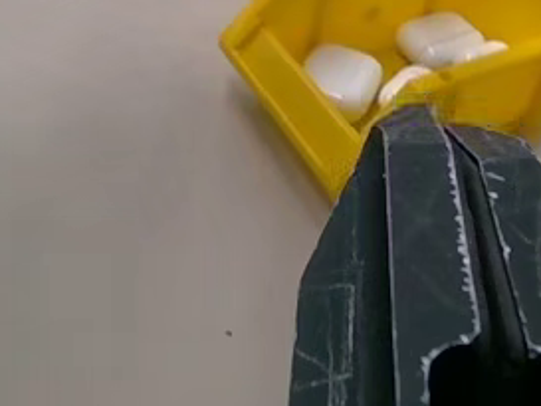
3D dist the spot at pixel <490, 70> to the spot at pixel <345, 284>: 30.4 cm.
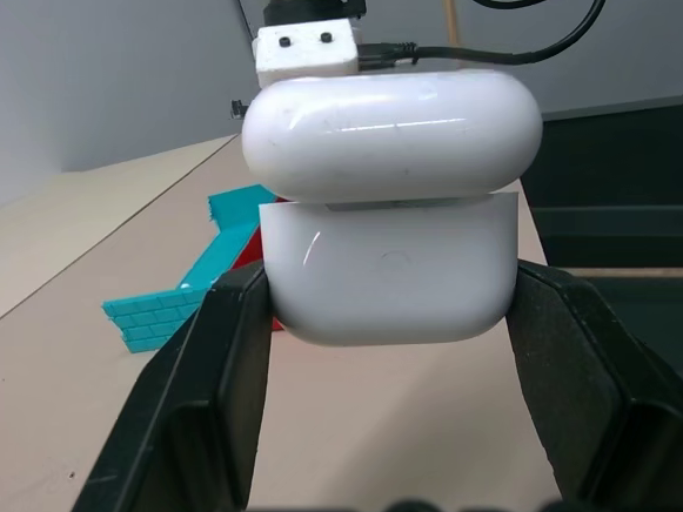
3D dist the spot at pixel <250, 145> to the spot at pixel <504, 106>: 4.1 cm.
